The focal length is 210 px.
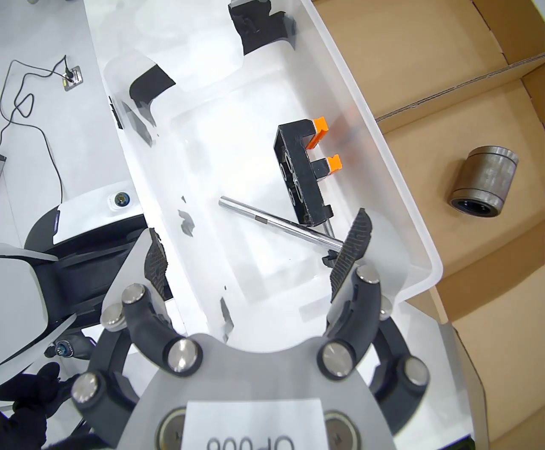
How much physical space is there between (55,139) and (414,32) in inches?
60.21

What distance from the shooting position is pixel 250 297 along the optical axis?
0.864ft

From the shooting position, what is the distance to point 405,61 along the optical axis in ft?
0.860

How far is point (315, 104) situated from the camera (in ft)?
0.819

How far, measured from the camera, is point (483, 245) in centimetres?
25.2

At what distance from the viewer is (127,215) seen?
2.023 ft

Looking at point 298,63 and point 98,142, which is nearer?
point 298,63

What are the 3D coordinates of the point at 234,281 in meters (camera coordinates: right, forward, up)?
(-0.039, 0.264, -0.082)

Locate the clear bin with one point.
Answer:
(383, 149)

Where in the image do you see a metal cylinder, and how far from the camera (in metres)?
[483, 181], 0.213 metres

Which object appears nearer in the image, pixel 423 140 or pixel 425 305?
pixel 425 305

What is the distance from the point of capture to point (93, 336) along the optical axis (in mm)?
686

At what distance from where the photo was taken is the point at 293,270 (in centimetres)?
26.2

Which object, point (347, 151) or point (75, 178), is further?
point (75, 178)

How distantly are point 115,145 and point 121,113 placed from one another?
1.064 m

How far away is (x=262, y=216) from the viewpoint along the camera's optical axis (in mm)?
258

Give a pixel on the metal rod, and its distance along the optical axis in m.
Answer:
(276, 222), 0.256 m

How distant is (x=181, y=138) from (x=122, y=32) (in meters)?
0.198

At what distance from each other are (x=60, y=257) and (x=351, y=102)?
85.4 cm

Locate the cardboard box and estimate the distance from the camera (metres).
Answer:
(425, 64), 0.261 metres

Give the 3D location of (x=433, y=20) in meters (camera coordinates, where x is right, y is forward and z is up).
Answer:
(0.243, 0.262, 0.282)
